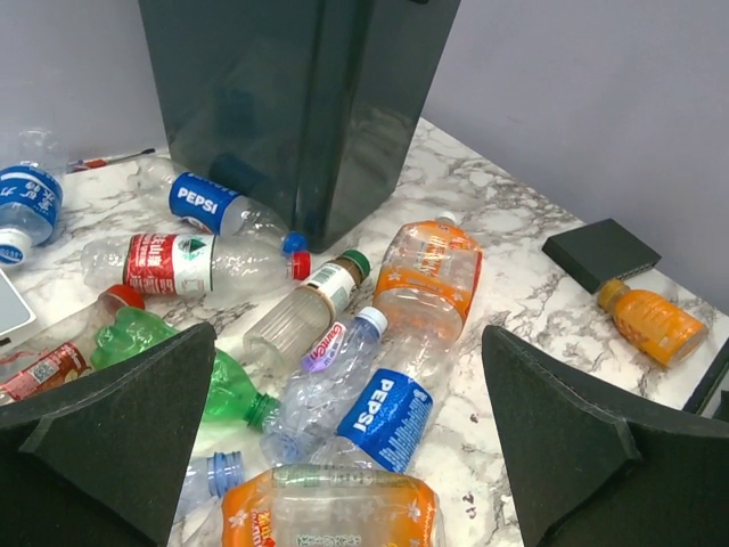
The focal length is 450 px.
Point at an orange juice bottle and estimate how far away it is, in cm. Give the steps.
Location: (654, 325)
Edge pixels: (632, 344), (663, 299)
Size in the image = sqrt((663 - 632)**2 + (344 - 299)**2) = 55 px
Actual size ~ 6.5 cm
Depth = focal length * actual size / size in the image = 450 * 6.5 / 55 = 53.2 cm
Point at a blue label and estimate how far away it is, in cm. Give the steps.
Location: (385, 422)
Edge pixels: (368, 454), (417, 382)
Size in the image = sqrt((417 - 368)**2 + (454 - 382)**2) = 87 px
Actual size ~ 7.4 cm
Depth = focal length * actual size / size in the image = 450 * 7.4 / 87 = 38.3 cm
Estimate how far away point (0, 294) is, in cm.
41.2
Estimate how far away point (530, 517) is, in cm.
10.8
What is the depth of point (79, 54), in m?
0.54
